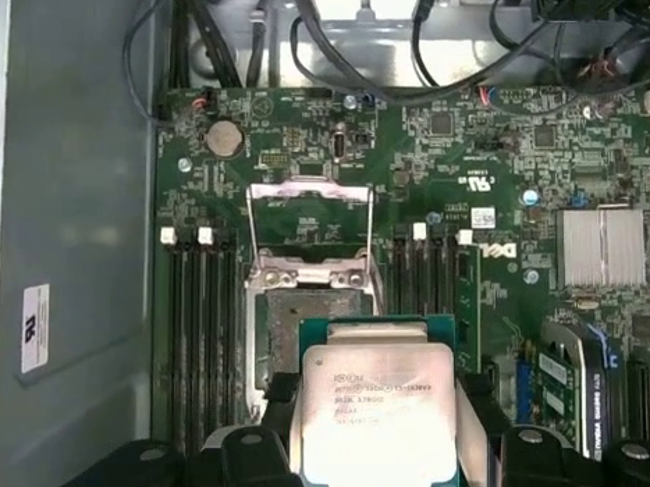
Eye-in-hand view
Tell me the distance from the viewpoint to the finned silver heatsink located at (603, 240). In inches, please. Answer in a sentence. The camera sees the finned silver heatsink located at (603, 240) at a depth of 11.7 inches.
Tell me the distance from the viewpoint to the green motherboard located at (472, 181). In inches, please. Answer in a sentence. The camera sees the green motherboard located at (472, 181) at a depth of 12.2 inches.
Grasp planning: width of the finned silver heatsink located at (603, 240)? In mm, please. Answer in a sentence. The width of the finned silver heatsink located at (603, 240) is 46 millimetres.
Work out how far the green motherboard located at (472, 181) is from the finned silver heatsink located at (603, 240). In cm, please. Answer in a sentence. The distance separating the green motherboard located at (472, 181) and the finned silver heatsink located at (603, 240) is roughly 7.6 centimetres.
